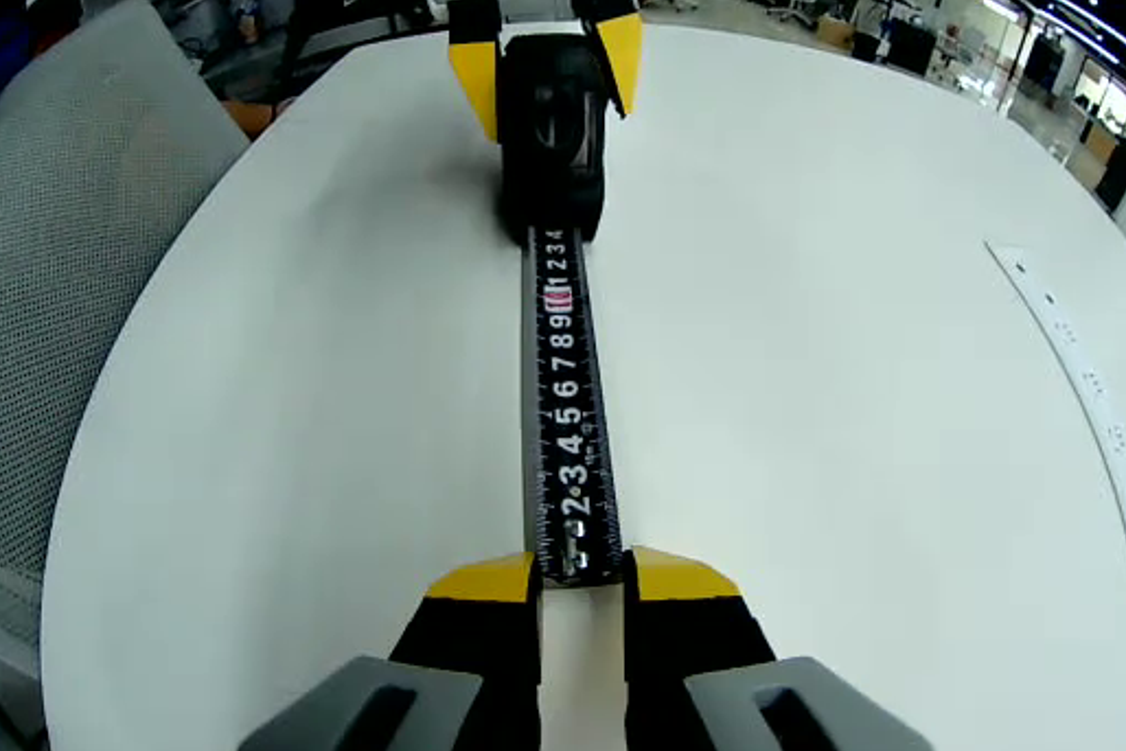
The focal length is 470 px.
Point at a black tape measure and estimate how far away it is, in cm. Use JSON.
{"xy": [570, 460], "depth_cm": 13.0}
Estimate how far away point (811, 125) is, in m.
0.32
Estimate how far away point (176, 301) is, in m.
0.19
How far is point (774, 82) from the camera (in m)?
0.38
